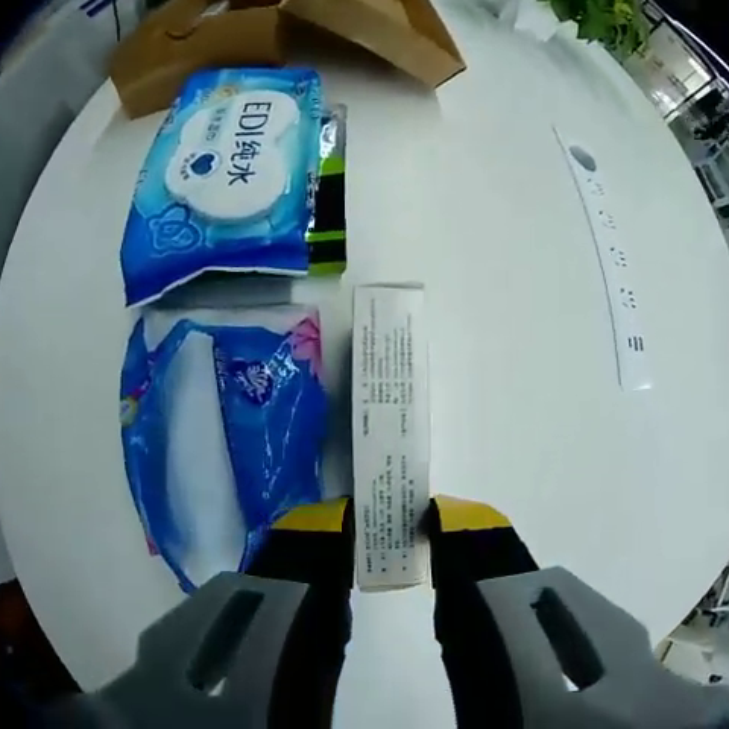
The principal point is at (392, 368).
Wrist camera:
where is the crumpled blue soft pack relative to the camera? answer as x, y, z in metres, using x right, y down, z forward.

(-0.056, 0.029, 0.100)

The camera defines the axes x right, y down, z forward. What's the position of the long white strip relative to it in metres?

(0.204, -0.093, 0.236)

